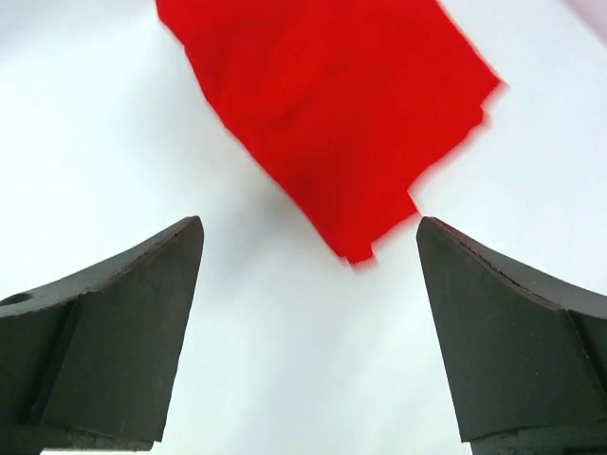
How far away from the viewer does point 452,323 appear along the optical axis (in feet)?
0.376

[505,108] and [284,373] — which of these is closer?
[284,373]

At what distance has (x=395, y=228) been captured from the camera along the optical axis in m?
0.336

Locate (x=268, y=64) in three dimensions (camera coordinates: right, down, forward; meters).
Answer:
(-0.031, -0.132, 0.296)

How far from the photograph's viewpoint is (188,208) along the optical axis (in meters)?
0.305

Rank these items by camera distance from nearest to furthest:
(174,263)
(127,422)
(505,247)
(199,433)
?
(127,422), (174,263), (199,433), (505,247)

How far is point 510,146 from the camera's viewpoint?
37.8 cm

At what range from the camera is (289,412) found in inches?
11.61

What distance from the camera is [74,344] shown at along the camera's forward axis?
0.226 ft

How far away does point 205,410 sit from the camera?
0.284 metres

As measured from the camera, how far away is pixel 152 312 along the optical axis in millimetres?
102

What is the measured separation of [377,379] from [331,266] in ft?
0.337

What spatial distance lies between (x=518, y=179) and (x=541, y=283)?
337 mm

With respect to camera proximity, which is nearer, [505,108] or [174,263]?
[174,263]

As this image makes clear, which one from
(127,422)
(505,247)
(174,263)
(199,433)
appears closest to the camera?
(127,422)

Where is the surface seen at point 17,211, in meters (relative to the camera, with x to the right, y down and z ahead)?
(-0.223, -0.013, 0.281)

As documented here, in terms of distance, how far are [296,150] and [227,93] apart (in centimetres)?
7.3

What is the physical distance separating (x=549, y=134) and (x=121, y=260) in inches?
17.21

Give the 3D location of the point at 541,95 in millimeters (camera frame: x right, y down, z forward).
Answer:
(251, -145, 395)

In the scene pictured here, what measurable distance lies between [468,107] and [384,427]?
29.3 centimetres

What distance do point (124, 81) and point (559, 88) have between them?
440 millimetres

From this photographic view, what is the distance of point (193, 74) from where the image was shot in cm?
32.3

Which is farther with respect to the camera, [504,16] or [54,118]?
[504,16]
